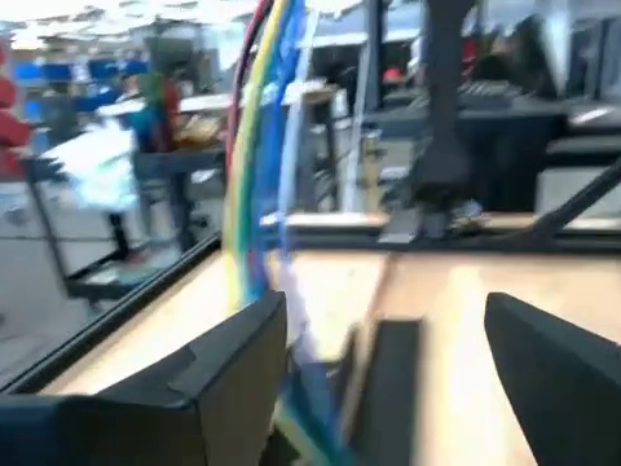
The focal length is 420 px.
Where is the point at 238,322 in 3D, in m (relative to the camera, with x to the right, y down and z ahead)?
(-0.014, 0.018, 0.086)

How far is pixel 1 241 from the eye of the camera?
326.6 centimetres

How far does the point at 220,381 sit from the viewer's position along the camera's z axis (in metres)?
0.066

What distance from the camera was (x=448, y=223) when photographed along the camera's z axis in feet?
1.976

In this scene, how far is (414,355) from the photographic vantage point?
1.270 ft

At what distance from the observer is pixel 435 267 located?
0.536m

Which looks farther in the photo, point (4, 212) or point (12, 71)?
point (4, 212)

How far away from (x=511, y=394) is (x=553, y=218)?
550 millimetres

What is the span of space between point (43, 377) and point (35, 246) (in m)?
3.153

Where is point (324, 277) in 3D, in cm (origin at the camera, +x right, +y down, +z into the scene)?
(1.9, 5.8, 54.7)

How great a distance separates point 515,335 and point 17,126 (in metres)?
3.291

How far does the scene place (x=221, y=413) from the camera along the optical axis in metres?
0.067

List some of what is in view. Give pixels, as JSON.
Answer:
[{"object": "cables", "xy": [261, 170]}]

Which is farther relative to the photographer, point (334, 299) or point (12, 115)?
point (12, 115)

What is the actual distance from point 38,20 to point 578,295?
3099 millimetres

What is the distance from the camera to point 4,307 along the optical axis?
230.1cm

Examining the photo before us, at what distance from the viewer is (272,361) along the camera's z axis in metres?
0.092

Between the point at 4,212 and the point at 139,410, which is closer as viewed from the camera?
the point at 139,410
